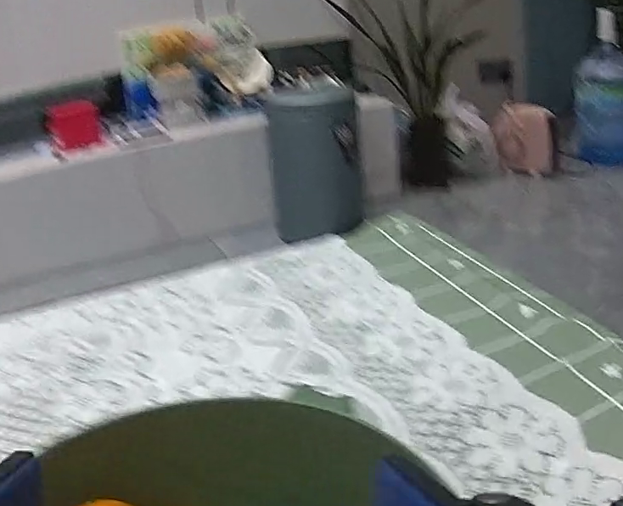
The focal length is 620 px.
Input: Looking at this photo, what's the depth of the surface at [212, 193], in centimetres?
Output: 175.7 centimetres or so.
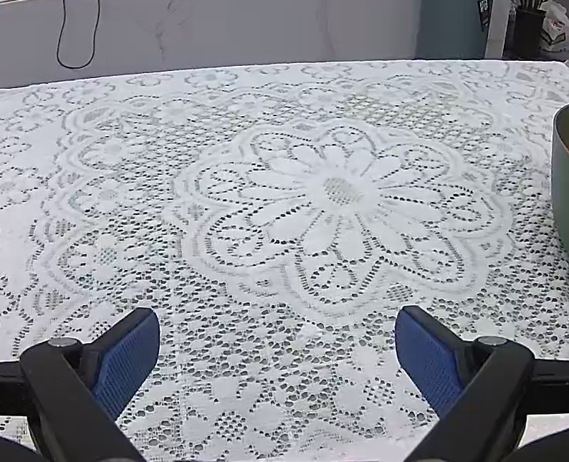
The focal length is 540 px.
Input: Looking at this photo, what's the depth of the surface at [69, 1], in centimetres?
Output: 149.7 centimetres or so.
